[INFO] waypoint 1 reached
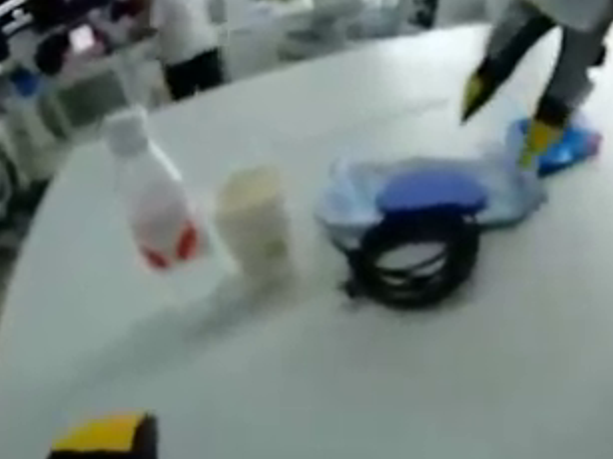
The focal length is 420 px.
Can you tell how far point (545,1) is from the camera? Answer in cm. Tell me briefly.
Approximately 22.4 cm.
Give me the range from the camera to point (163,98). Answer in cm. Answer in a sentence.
It's 266.9 cm away.
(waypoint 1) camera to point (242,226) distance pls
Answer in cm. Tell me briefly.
Looks like 32.4 cm.
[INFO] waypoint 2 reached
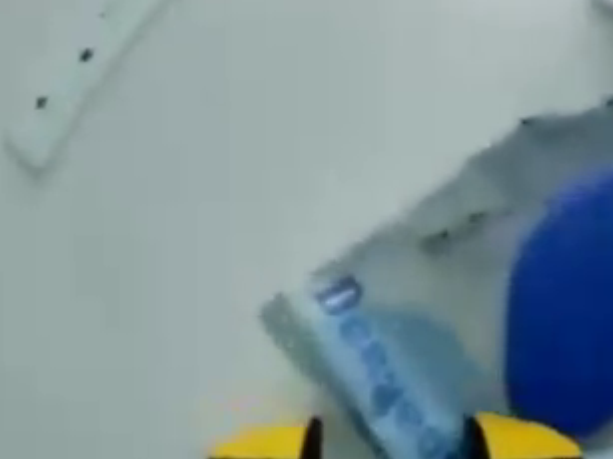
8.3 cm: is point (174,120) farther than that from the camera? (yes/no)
yes
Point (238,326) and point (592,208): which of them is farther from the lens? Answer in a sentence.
The more distant is point (238,326).
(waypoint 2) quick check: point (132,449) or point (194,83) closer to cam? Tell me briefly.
Point (132,449), by the look of it.
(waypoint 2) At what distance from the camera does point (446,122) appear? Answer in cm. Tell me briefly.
Looks like 14.6 cm.
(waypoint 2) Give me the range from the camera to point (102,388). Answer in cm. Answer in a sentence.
The camera is 15.4 cm from point (102,388).
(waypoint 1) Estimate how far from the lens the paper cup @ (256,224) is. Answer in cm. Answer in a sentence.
It's about 32.5 cm away.
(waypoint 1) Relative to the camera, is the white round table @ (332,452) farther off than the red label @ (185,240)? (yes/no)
no
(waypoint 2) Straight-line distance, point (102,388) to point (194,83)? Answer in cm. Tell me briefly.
13.3 cm or so.
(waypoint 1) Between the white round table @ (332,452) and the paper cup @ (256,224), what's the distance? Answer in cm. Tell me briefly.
17.4 cm
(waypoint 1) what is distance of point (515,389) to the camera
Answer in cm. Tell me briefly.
22.4 cm or so.
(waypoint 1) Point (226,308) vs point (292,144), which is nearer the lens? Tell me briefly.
Should be point (226,308).
